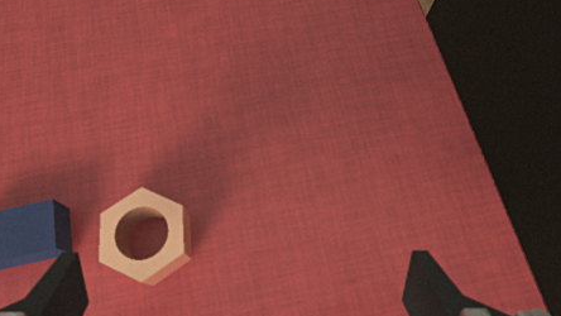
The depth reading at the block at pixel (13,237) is 15 cm.
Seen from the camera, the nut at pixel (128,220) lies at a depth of 16 cm.
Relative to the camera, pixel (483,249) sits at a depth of 17 cm.
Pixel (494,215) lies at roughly 18 cm from the camera.
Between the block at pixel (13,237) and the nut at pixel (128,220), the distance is 4 cm.
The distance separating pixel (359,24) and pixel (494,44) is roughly 62 cm.
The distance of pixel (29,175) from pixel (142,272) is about 8 cm.
